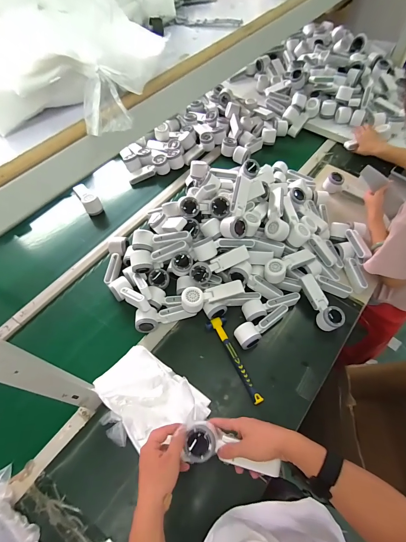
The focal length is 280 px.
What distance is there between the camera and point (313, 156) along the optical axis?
1.16 meters

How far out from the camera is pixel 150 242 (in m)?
0.79

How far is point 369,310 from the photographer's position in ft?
3.65

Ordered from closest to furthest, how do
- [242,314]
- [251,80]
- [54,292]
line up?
1. [242,314]
2. [54,292]
3. [251,80]

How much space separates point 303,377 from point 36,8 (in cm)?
79.5

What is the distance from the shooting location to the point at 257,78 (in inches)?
53.90

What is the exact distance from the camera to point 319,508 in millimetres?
475

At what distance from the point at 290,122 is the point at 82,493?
1427 millimetres

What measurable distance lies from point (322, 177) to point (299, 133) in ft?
1.06

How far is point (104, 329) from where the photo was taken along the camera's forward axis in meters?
0.79

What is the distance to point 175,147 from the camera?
3.847 ft

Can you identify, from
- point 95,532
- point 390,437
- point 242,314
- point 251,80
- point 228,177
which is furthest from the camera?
point 251,80

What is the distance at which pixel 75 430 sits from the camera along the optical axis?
0.62m

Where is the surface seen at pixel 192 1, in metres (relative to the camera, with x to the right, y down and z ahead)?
(-0.018, -0.484, 0.549)

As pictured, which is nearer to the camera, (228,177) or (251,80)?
(228,177)

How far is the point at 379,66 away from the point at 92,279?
150.5 cm

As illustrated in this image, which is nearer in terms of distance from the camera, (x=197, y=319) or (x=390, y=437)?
(x=197, y=319)

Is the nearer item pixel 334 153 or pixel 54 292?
pixel 54 292

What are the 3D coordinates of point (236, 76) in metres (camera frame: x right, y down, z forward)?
(0.165, -0.938, 1.441)

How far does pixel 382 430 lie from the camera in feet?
3.83

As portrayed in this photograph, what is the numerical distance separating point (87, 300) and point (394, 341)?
156.4 cm

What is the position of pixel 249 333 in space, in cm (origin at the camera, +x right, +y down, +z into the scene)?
(12.2, 16.7, 71.1)

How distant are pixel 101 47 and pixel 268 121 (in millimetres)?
1122
